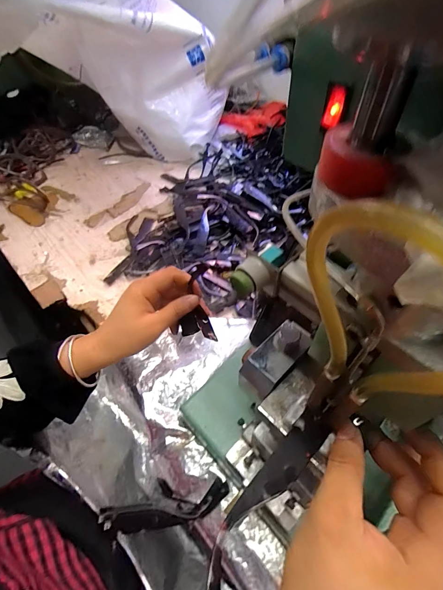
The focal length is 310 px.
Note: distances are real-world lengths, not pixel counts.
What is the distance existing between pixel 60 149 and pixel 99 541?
890 mm

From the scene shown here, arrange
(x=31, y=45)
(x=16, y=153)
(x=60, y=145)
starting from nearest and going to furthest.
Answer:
(x=31, y=45), (x=16, y=153), (x=60, y=145)

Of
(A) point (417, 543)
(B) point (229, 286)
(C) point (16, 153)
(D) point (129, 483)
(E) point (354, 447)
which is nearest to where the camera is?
(A) point (417, 543)

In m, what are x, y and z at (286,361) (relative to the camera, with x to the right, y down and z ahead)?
(0.056, 0.054, 0.272)

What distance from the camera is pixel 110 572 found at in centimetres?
35.8

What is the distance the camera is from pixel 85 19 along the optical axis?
1.729 feet

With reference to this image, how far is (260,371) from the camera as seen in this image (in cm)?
26.8

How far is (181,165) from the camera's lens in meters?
0.807

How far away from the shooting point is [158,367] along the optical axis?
461mm

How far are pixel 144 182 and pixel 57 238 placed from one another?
25.9 centimetres

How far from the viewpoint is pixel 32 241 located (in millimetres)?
639

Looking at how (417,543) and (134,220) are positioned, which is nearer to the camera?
(417,543)

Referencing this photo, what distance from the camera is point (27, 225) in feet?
2.203

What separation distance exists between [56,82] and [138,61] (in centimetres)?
44.8

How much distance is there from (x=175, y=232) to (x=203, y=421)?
368mm

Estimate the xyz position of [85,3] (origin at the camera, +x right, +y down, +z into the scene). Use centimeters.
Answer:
(-25.3, -54.7, 52.7)

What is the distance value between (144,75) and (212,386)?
68.3 cm

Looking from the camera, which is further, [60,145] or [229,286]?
[60,145]

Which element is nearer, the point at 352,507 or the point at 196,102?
the point at 352,507

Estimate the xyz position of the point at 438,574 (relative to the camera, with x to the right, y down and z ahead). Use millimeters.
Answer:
(105, 134, 163)

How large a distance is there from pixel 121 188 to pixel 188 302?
20.96 inches

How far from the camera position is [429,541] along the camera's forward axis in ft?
0.554

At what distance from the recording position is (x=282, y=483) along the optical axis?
0.212 meters
